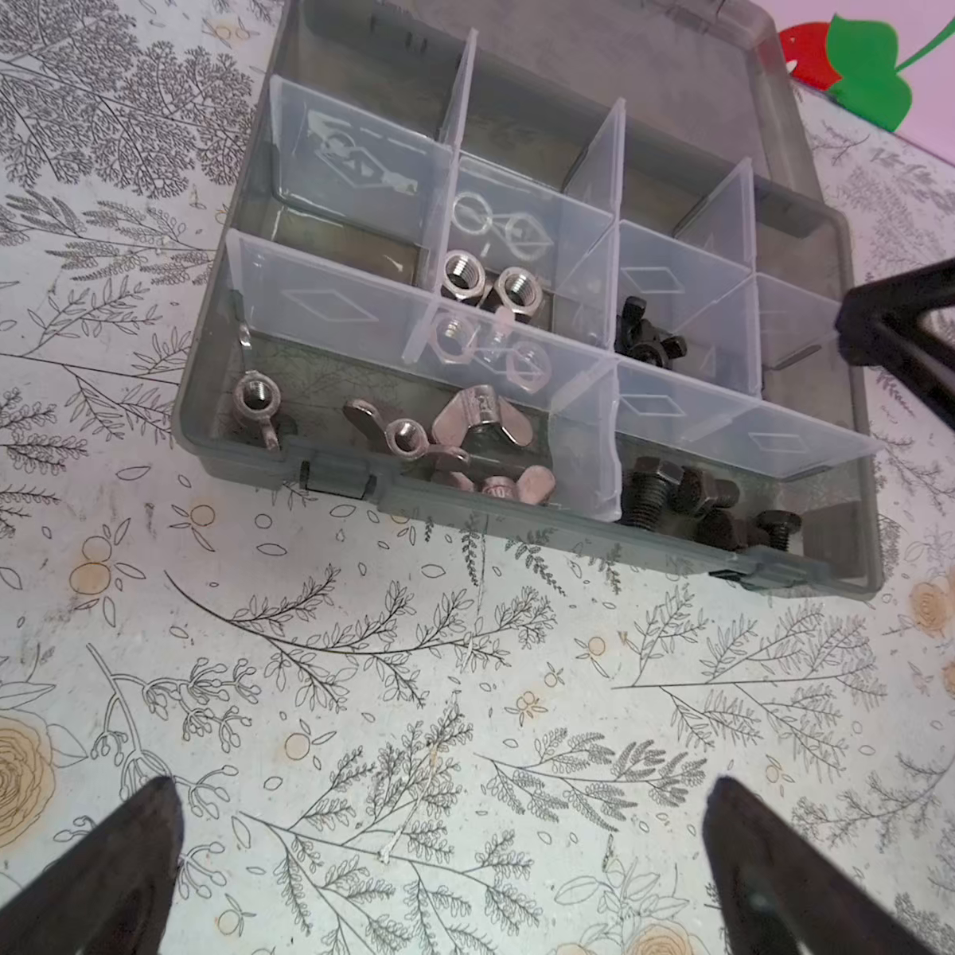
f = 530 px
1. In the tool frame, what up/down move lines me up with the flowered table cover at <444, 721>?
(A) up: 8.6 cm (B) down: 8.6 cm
(B)
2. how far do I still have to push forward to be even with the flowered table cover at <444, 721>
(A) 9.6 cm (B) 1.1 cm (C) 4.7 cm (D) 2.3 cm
(A)
